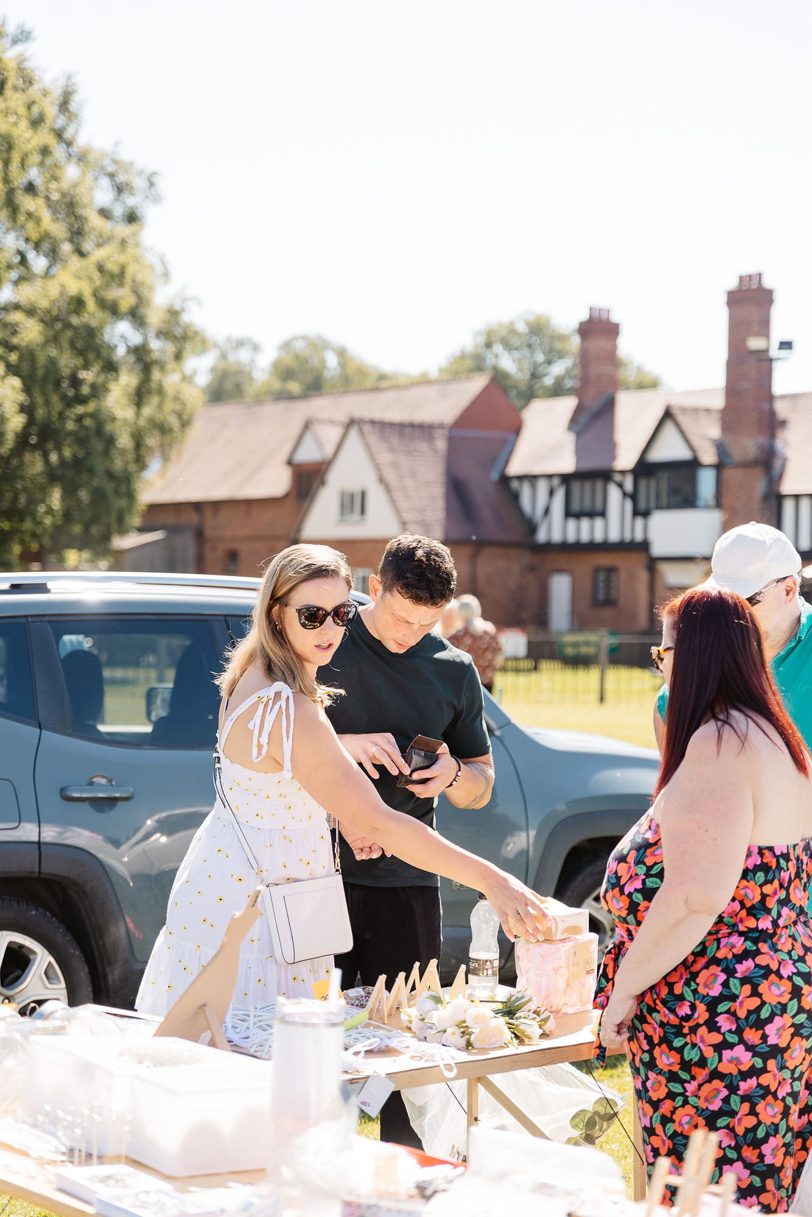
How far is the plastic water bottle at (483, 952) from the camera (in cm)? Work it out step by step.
Endpoints: (486, 900), (482, 990)
True size ≈ 27.5 cm
Size in the image = √((486 - 482)² + (990 - 900)²) = 90 px
Focal length ≈ 1260 px
Depth = focal length × true size / size in the image = 1260 × 27.5 / 90 = 385.0 cm
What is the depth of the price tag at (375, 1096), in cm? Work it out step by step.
Endpoints: (385, 1076), (363, 1111)
True size ≈ 8.8 cm
Size in the image = √((385 - 363)² + (1111 - 1076)²) = 41 px
Depth = focal length × true size / size in the image = 1260 × 8.8 / 41 = 270.4 cm
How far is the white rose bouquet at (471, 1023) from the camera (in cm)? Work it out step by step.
Endpoints: (411, 1019), (553, 1022)
True size ≈ 36.5 cm
Size in the image = √((553 - 411)² + (1022 - 1019)²) = 142 px
Depth = focal length × true size / size in the image = 1260 × 36.5 / 142 = 323.9 cm
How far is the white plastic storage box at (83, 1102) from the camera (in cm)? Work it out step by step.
Endpoints: (76, 1035), (76, 1149)
True size ≈ 21.1 cm
Size in the image = 1149 - 1035 = 114 px
Depth = focal length × true size / size in the image = 1260 × 21.1 / 114 = 233.2 cm
